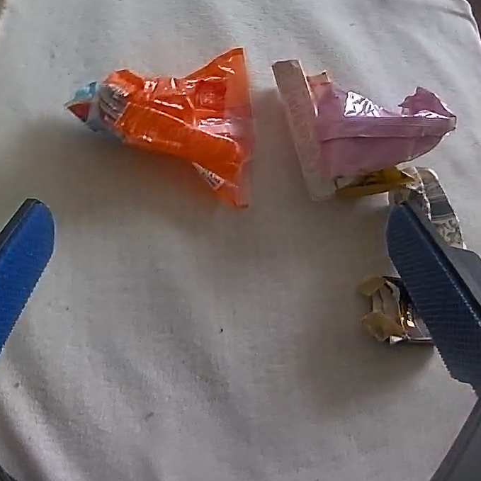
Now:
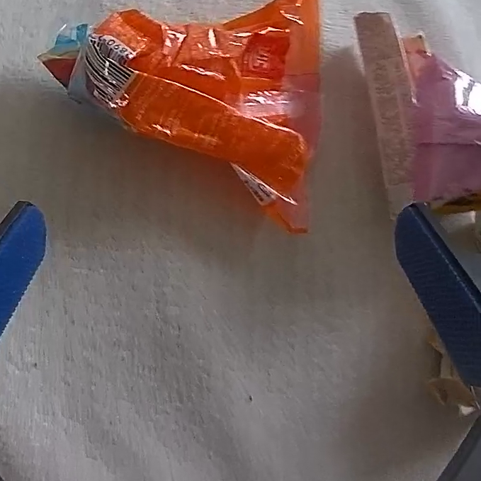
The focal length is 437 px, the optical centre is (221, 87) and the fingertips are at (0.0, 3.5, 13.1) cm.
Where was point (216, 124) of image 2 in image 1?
[179, 134]
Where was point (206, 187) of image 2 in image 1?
[178, 178]
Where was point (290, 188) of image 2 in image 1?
[232, 177]
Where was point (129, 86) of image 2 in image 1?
[125, 112]
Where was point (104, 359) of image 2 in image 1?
[115, 301]
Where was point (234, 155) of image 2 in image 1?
[193, 155]
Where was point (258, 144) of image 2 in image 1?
[208, 148]
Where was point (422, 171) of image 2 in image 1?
[325, 160]
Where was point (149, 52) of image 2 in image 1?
[136, 92]
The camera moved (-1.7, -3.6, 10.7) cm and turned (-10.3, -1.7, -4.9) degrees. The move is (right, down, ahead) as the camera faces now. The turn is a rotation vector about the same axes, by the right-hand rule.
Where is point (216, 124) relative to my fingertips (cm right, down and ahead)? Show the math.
Same point in image 1: (179, 134)
Lens distortion: small
Corrected for the turn = (179, 134) rotated by (10.3, 1.7, 4.9) degrees = (192, 52)
Disparity in y = 52 − 124 = -72 px
Pixels from centre = 52 − 87 = -35 px
Depth = (focal length × move down − pixels from centre × move ahead) / disparity = (437 × (-3.6) − (-35) × 10.7) / (-72) = (-1573.2 − (-374.5)) / (-72) = -1198.7 / (-72) = 16.6 cm
Right of the camera = (x − centre x) × depth / focal length = (216 − 221) × 16.6 / 437 = -0.2 cm
Down from the camera = (y − centre y) × depth / focal length = (124 − 87) × 16.6 / 437 = 1.4 cm
From the fingertips = (right, down, depth) − fingertips = (-0.2, 1.4, 16.6) − (0.0, 3.5, 13.1) = (-0.2, -2.1, 3.5) cm
Would the fingertips close on that exact spot? no
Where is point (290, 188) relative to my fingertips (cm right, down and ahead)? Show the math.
Same point in image 1: (232, 177)
Lens distortion: small
Corrected for the turn = (232, 177) rotated by (10.3, 1.7, 4.9) degrees = (240, 98)
Disparity in y = 98 − 188 = -90 px
Pixels from centre = 98 − 87 = 11 px
Depth = (focal length × move down − pixels from centre × move ahead) / disparity = (437 × (-3.6) − 11 × 10.7) / (-90) = (-1573.2 − 117.7) / (-90) = -1690.9 / (-90) = 18.8 cm
Right of the camera ≈ 3.0 cm
Down from the camera ≈ 4.5 cm
From the fingertips = (right, down, depth) − fingertips = (3.0, 4.5, 18.8) − (0.0, 3.5, 13.1) = (3.0, 1.0, 5.7) cm
Would the fingertips close on that exact spot? no
